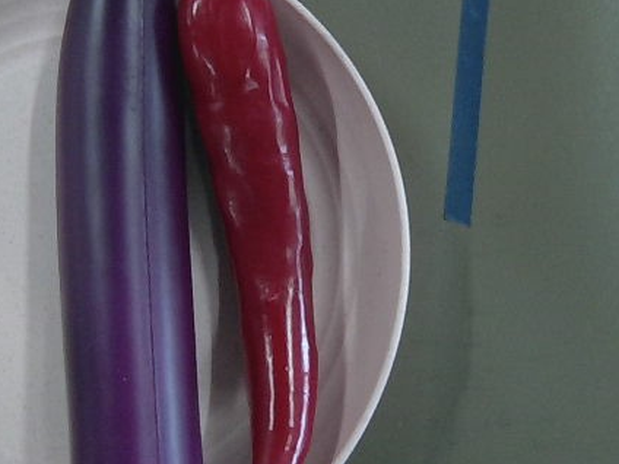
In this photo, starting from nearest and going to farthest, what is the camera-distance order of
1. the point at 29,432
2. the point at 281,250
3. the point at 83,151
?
1. the point at 83,151
2. the point at 281,250
3. the point at 29,432

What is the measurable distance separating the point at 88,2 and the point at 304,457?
157 mm

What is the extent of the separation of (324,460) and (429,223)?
0.09m

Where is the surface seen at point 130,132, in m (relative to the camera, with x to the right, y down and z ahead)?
(-0.054, -0.030, 0.204)

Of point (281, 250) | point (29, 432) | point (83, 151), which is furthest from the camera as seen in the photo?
point (29, 432)

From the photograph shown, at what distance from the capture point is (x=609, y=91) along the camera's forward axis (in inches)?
10.07

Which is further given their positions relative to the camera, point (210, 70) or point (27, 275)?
point (27, 275)

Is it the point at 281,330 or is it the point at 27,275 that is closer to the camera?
the point at 281,330

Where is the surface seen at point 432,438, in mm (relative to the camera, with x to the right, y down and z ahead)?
(44, 74, 248)

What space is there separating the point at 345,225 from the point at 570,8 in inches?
4.84

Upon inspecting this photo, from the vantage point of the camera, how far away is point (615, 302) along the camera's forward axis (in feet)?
0.82

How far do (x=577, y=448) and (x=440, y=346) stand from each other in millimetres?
60

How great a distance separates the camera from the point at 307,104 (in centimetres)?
24.6

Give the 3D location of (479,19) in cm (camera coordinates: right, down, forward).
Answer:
(6.6, -8.2, 25.9)

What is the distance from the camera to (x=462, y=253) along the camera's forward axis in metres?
0.25

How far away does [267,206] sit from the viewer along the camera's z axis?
22.5 cm

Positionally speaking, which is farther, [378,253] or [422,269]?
[422,269]

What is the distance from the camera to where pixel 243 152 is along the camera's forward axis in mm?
222

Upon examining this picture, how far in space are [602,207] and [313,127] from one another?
4.42 inches

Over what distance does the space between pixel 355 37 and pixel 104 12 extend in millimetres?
97

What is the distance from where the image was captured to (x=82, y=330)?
198mm

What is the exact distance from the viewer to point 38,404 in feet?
0.81

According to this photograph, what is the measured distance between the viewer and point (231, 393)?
0.25 m
